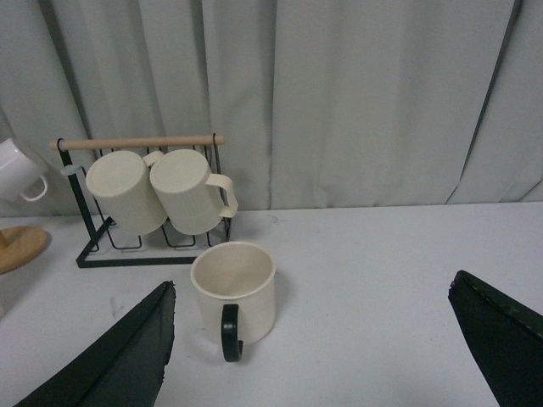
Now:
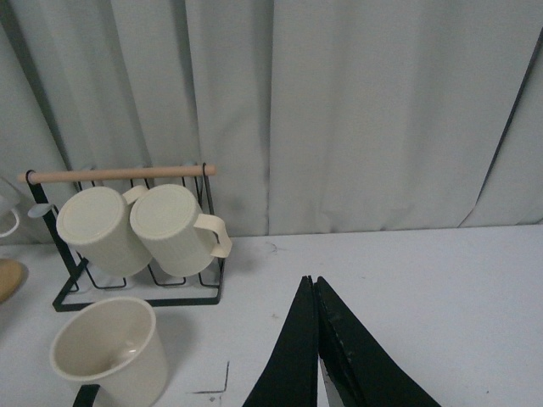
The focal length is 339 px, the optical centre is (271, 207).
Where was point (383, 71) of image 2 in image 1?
[373, 54]
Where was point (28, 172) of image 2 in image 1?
[59, 140]
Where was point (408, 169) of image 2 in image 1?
[397, 145]
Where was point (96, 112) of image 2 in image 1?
[119, 88]
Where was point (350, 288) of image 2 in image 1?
[344, 251]
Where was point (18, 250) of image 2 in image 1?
[41, 221]
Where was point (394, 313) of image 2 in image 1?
[383, 271]
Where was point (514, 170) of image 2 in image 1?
[493, 147]
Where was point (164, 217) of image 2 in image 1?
[179, 175]
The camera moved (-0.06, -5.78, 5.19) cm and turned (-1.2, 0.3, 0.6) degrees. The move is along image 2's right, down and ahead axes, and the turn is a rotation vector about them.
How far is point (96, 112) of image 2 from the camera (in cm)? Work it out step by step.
Match in image 1: (119, 88)
Lens distortion: small
With the camera's turn undone = (119, 88) rotated by (1.2, -0.3, -0.6) degrees = (114, 81)
Disparity in y = 81 − 112 = -31 px
Pixels from centre = 81 − 207 = -126 px
Depth = (focal length × move down − pixels from centre × move ahead) / disparity = (339 × (-5.78) − (-126) × 5.19) / (-31) = (-1959.42 − (-653.94)) / (-31) = -1305.48 / (-31) = 42.1 cm
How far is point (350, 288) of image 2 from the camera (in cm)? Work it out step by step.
Match in image 1: (344, 251)
Lens distortion: small
With the camera's turn undone = (344, 251) rotated by (1.2, -0.3, -0.6) degrees = (342, 243)
Disparity in y = 243 − 288 = -45 px
Pixels from centre = 243 − 207 = 36 px
Depth = (focal length × move down − pixels from centre × move ahead) / disparity = (339 × (-5.78) − 36 × 5.19) / (-45) = (-1959.42 − 186.84) / (-45) = -2146.26 / (-45) = 47.7 cm
